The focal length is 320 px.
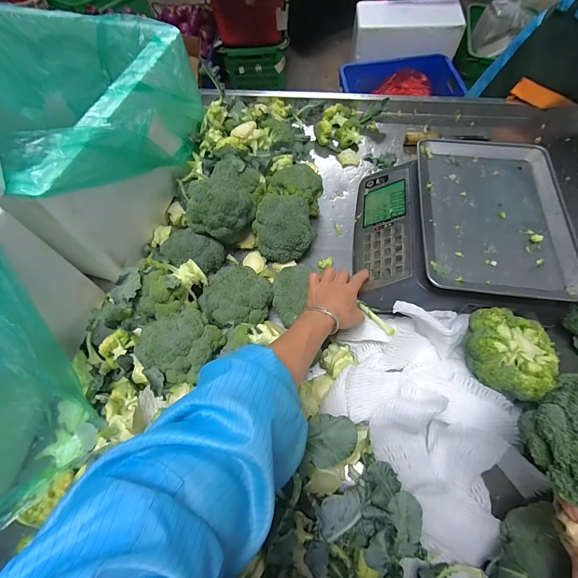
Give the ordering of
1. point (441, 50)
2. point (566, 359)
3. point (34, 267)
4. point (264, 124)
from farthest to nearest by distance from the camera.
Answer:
1. point (441, 50)
2. point (264, 124)
3. point (566, 359)
4. point (34, 267)

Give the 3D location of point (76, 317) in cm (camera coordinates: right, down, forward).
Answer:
(-36.5, 4.9, 54.4)

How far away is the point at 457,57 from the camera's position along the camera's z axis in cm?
168.0

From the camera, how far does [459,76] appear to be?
1612mm

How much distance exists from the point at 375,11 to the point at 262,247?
1753 mm

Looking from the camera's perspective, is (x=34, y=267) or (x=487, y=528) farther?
(x=34, y=267)

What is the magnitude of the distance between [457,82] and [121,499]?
2.09m

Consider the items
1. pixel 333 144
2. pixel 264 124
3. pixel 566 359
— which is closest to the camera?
pixel 566 359

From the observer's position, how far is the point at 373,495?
16.70 inches

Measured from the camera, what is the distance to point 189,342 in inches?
16.75

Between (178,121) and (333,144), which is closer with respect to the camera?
(178,121)

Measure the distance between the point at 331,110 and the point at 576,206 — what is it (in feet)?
1.88

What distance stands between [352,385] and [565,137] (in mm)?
789

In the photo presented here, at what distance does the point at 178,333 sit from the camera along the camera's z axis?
17.02 inches

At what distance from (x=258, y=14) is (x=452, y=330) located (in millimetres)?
1974

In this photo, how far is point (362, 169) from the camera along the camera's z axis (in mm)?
740

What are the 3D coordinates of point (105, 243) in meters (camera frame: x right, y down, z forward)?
(-0.300, -0.074, 0.519)

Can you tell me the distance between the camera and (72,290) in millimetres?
521

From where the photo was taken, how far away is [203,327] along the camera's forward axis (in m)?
0.45

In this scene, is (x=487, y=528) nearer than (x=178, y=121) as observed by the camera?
Yes

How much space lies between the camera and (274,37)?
1.78 meters

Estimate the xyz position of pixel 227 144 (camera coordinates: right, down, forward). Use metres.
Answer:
(-0.125, -0.293, 0.642)

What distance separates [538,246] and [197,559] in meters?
0.60
